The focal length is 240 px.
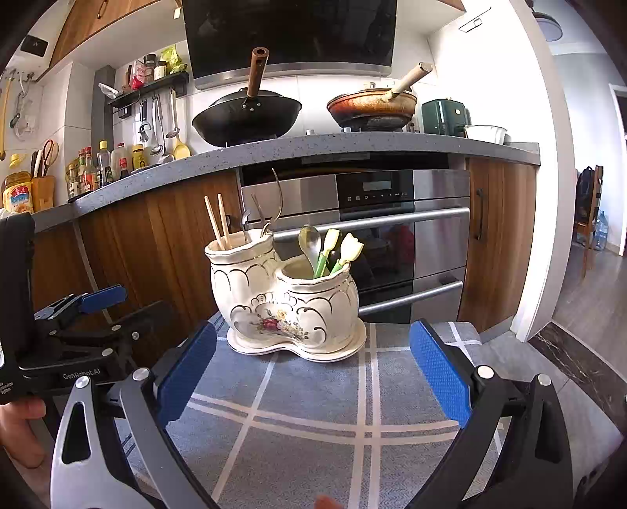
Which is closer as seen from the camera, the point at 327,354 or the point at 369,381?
the point at 369,381

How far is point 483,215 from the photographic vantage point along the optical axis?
578 millimetres

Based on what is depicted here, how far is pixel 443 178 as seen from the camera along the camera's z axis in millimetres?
528

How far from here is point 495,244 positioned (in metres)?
0.624

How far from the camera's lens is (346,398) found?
0.220 metres

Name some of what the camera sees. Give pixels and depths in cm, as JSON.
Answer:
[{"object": "speckled bench", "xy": [314, 147], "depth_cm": 43.7}, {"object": "frying pan", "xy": [372, 106], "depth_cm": 61.1}, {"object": "oven", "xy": [392, 235], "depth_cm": 55.6}, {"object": "black wok", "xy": [247, 116], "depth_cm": 55.7}]

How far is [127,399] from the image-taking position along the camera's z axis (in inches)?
1.96

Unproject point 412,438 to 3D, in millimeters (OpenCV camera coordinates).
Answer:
(92, 164, 157)

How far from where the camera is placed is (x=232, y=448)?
16.6 centimetres

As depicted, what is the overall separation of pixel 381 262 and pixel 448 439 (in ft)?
1.511

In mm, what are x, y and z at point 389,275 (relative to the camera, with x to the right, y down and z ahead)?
(201, 46, 589)

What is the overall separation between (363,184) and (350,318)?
34.6 cm

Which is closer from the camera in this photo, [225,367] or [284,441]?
[284,441]

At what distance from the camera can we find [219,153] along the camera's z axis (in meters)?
0.411

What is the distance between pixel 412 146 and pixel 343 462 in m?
0.563

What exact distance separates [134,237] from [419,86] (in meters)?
1.395

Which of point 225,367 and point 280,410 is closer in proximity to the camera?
point 280,410

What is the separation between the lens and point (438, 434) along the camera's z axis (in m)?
0.151
